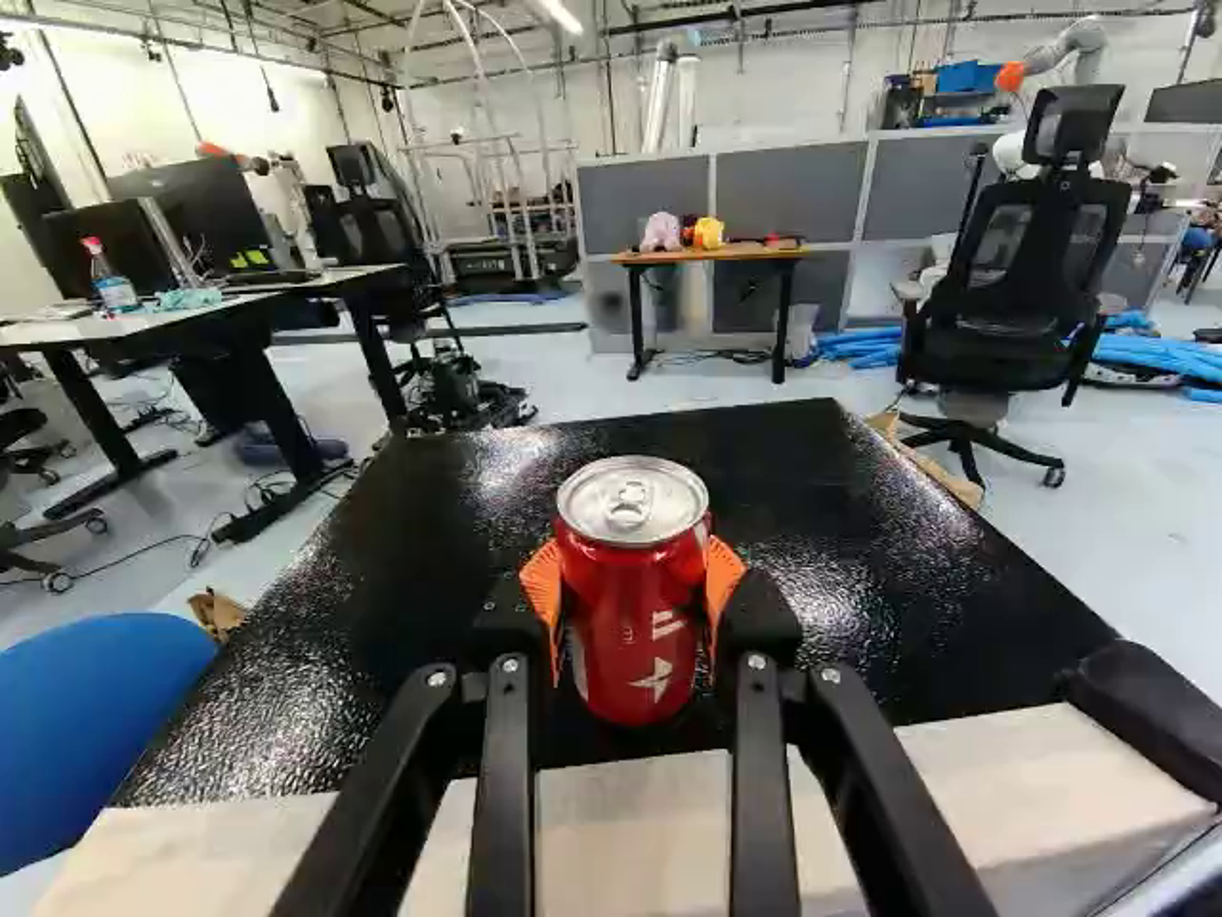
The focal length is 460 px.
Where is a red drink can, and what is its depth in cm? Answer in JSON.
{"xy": [640, 602], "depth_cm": 16.5}
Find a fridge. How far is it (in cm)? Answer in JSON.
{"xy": [860, 505], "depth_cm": 32.4}
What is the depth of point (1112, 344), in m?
2.349
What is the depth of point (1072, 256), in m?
1.301
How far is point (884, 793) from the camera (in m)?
0.093
